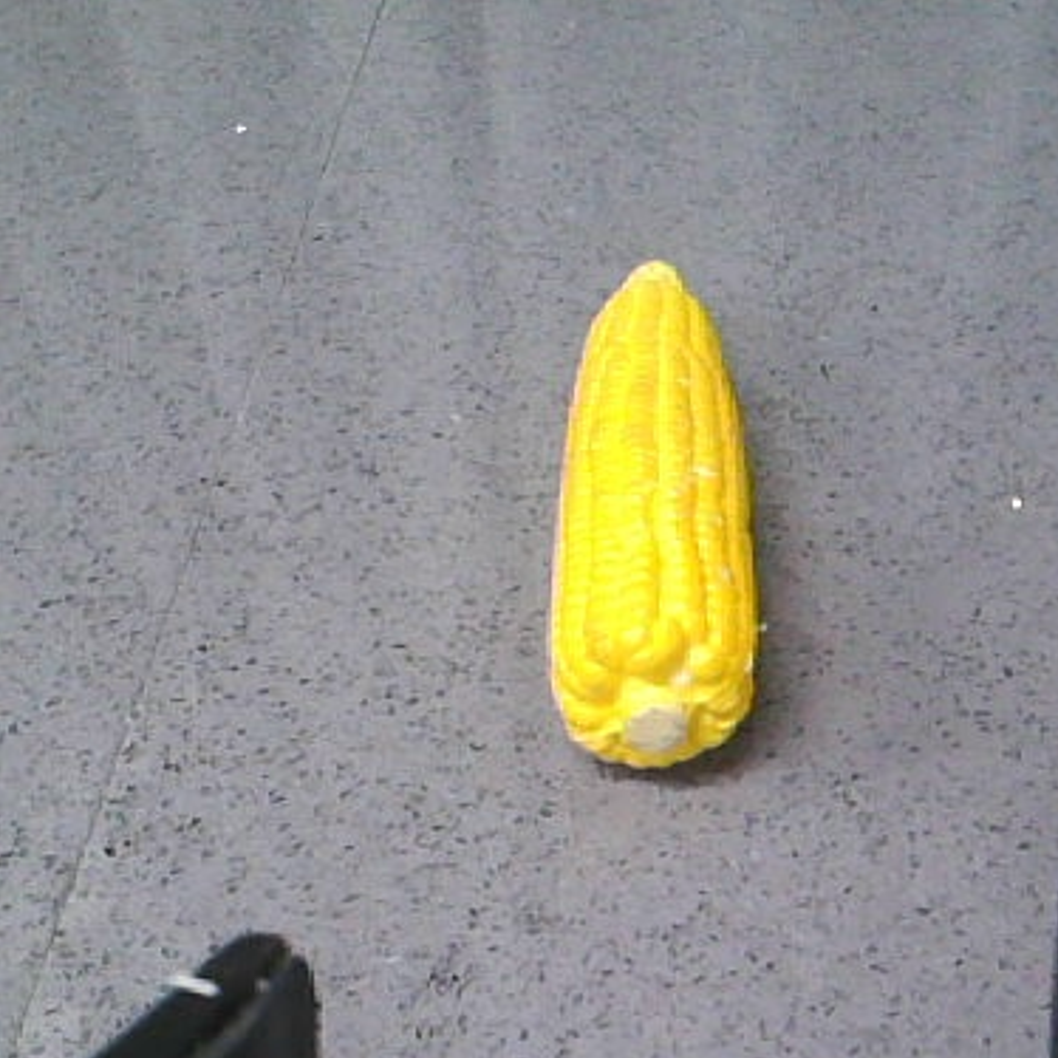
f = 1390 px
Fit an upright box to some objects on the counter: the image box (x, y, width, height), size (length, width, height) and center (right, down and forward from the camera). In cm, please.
yellow corn cob: [549, 260, 209, 507], [15.6, 4.5, 5.0], [3.3, -0.8, 35.3] cm

